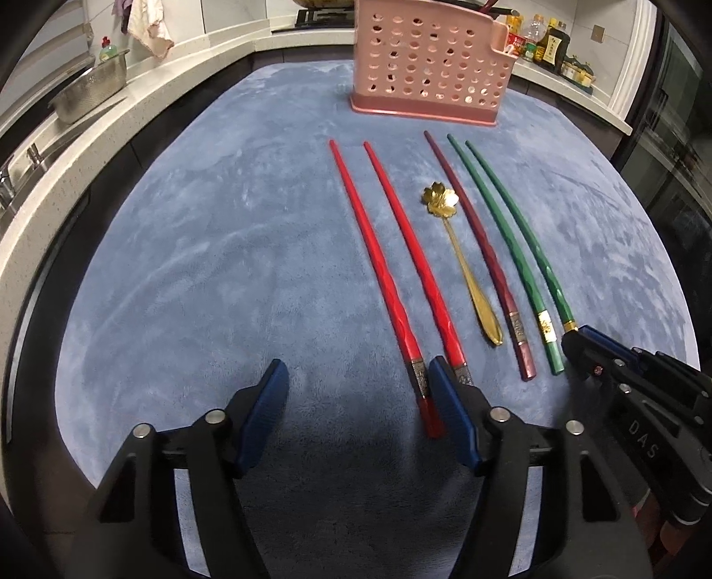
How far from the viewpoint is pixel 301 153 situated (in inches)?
8.53

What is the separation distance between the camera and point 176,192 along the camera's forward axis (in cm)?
19.4

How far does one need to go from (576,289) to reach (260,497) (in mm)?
237

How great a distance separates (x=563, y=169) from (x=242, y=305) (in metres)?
0.367

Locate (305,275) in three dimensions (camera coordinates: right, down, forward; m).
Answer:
(-0.029, -0.008, 0.154)

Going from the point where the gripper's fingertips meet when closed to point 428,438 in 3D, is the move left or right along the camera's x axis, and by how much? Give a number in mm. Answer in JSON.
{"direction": "right", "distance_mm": 34}

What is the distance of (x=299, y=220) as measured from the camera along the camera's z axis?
0.175m

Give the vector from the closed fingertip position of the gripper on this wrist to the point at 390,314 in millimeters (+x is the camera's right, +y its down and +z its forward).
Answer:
(18, -21, 12)

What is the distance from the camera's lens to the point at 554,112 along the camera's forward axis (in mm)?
386

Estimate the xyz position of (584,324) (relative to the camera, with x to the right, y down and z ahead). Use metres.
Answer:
(0.159, 0.024, 0.142)

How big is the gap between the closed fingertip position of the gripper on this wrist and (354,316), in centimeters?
2.4

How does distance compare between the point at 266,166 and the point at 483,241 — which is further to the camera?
the point at 266,166

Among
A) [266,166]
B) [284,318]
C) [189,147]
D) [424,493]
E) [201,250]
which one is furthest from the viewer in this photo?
[189,147]

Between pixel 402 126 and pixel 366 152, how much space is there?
0.242 feet

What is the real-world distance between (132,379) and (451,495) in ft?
0.605

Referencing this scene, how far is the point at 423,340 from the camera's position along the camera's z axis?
137mm

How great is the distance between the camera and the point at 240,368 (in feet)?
0.413

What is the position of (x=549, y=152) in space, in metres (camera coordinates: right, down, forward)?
(0.254, -0.181, 0.261)

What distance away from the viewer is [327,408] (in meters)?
0.119

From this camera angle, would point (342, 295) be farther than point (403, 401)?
Yes

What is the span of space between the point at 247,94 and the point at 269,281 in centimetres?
34.5

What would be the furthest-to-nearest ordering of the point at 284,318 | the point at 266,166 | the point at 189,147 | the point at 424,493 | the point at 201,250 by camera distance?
1. the point at 189,147
2. the point at 266,166
3. the point at 201,250
4. the point at 284,318
5. the point at 424,493

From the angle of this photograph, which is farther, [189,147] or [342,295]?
[189,147]

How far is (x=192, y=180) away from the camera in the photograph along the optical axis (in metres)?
0.202

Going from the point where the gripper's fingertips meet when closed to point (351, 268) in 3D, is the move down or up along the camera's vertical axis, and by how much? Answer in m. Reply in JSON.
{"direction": "up", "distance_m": 0.046}

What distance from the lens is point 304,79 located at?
33.7 centimetres

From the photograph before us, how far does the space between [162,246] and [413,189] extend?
7.62 inches
